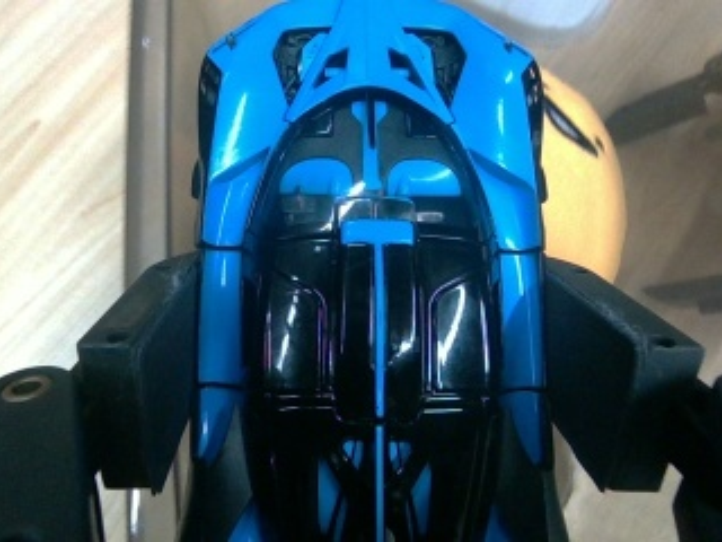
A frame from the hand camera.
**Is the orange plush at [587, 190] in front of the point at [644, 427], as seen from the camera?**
no

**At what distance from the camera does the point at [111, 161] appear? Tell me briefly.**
Estimated at 24.4 centimeters.

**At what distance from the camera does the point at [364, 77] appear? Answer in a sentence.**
It's roughly 8.6 centimeters from the lens.

